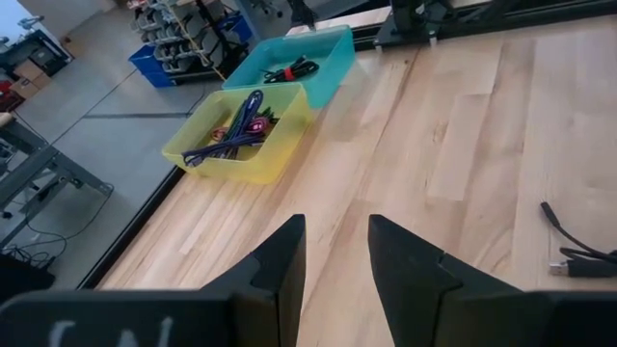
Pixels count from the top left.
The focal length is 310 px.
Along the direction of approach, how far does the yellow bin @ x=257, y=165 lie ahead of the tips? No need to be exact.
35 cm in the pointing direction.
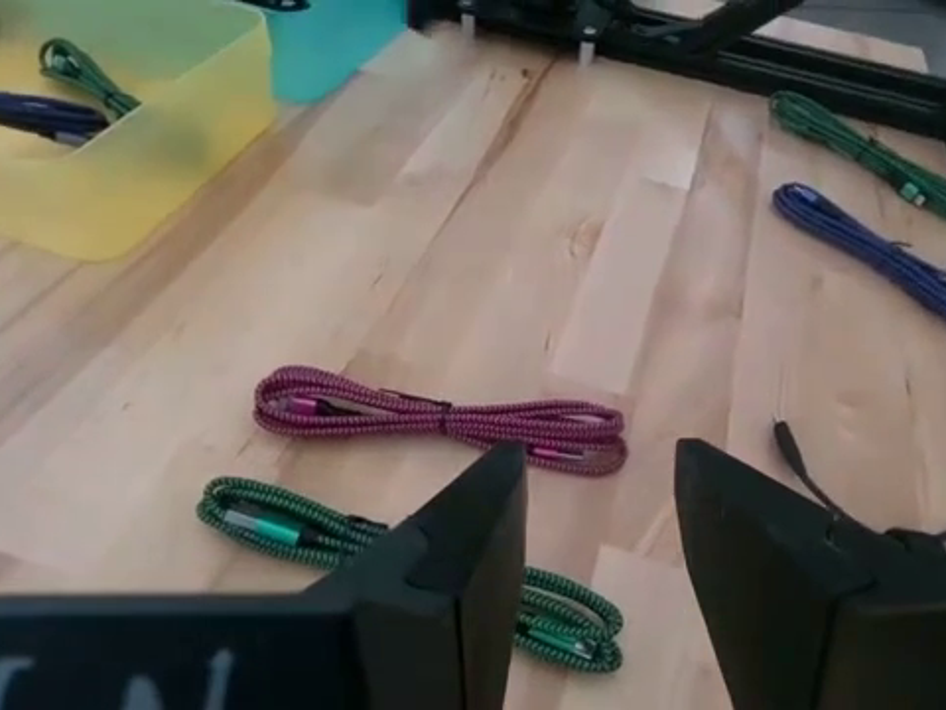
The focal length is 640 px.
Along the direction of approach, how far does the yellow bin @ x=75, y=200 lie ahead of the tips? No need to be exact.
21 cm in the pointing direction.
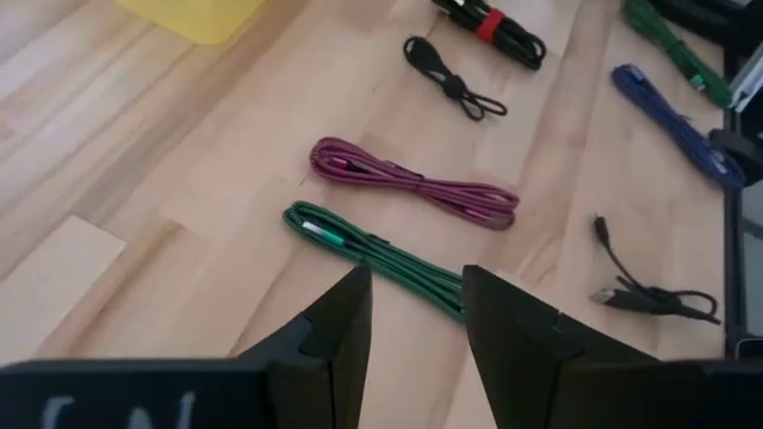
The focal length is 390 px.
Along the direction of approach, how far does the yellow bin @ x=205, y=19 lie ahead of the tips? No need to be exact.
27 cm in the pointing direction.
